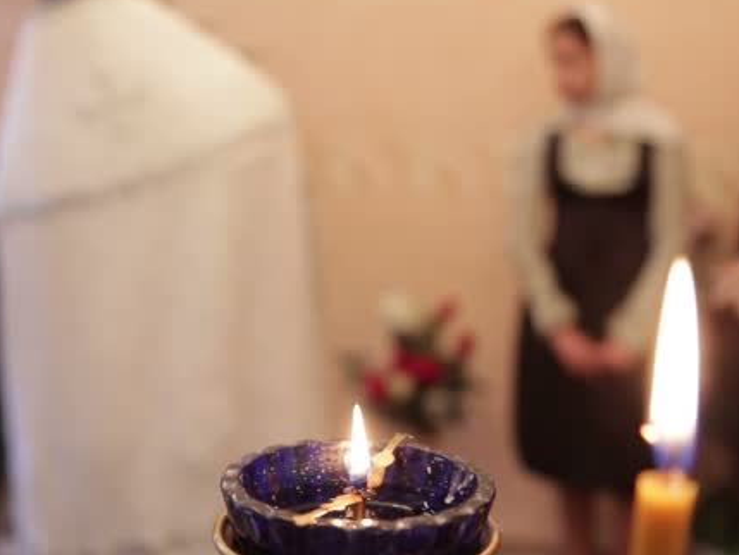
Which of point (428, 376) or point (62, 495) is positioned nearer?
point (62, 495)

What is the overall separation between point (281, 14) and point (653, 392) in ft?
8.11

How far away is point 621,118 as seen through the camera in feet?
7.61

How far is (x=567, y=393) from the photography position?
93.8 inches

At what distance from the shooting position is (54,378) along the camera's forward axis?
1.61 metres

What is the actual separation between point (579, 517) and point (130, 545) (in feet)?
4.13

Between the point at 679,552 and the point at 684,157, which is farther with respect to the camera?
the point at 684,157

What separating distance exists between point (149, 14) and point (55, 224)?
332 mm

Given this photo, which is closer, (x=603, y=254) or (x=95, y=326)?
(x=95, y=326)

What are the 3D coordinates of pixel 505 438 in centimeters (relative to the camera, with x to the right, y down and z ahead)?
(34, 41, 286)

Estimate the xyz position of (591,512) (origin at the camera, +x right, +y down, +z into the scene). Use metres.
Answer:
(0.52, 0.55, 2.64)

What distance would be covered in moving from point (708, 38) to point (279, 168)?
130cm

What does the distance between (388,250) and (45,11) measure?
138cm

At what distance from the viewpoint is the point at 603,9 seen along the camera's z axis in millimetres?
2515

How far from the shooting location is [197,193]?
1.60 metres

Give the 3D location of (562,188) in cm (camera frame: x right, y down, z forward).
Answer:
(41, -19, 240)

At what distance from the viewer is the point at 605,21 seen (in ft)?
7.38

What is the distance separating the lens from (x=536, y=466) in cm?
249

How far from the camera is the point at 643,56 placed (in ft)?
8.44

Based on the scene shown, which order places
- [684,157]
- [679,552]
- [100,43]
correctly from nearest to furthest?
1. [679,552]
2. [100,43]
3. [684,157]

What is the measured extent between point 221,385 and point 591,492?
119 cm

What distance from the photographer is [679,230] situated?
227cm

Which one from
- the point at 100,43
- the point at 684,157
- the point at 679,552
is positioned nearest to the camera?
the point at 679,552
